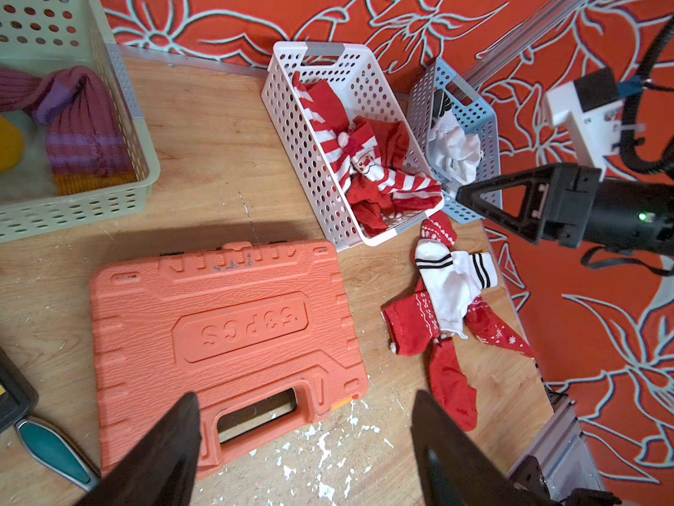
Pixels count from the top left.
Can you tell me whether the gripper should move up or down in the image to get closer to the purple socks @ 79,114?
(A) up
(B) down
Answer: (A) up
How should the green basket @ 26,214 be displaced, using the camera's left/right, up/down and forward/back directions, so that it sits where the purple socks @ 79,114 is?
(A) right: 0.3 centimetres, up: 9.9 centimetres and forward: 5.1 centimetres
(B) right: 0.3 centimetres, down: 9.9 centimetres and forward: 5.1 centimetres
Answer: (A) right: 0.3 centimetres, up: 9.9 centimetres and forward: 5.1 centimetres
